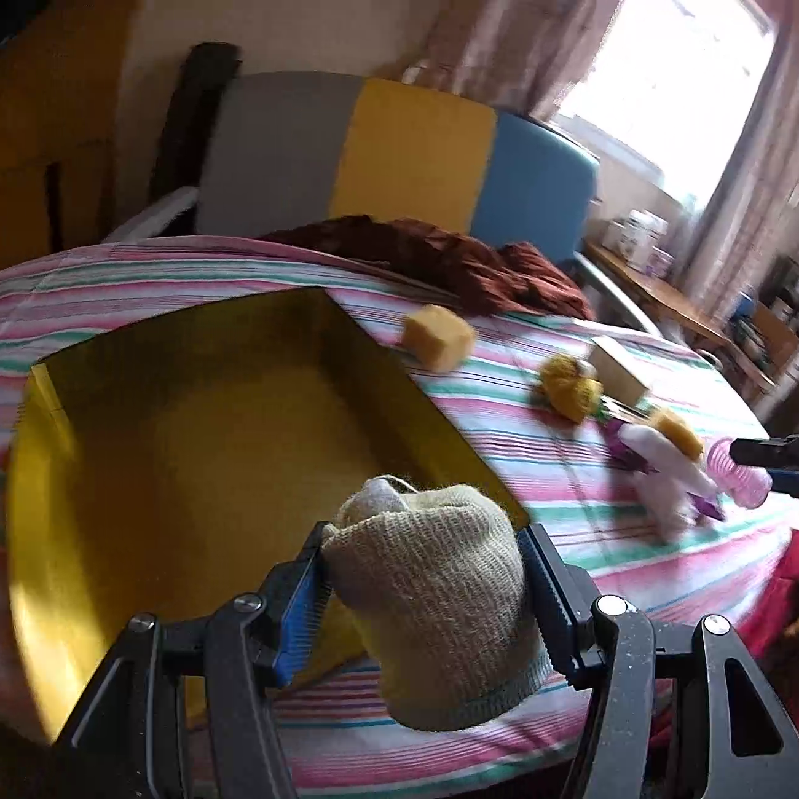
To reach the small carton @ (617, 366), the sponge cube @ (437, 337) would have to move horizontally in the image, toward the right.
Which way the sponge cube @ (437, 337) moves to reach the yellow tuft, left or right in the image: right.
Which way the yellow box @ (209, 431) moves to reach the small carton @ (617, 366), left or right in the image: right.
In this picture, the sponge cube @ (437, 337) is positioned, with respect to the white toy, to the left.
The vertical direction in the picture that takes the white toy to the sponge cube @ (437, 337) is up.
